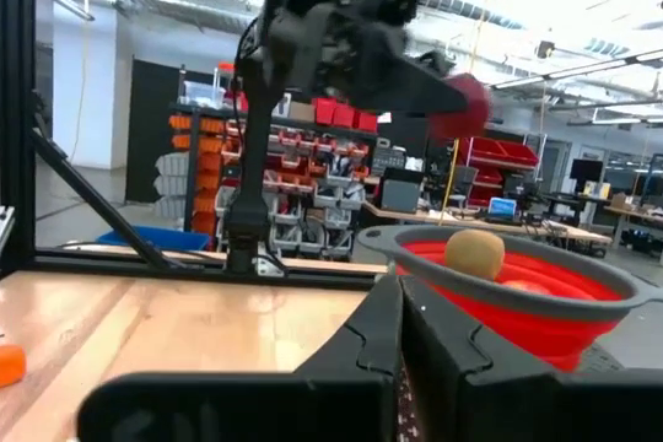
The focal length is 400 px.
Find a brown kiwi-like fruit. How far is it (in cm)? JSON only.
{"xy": [474, 246], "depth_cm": 32.8}
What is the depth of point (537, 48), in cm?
480.2
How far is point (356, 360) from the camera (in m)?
0.06
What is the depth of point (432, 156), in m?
5.21
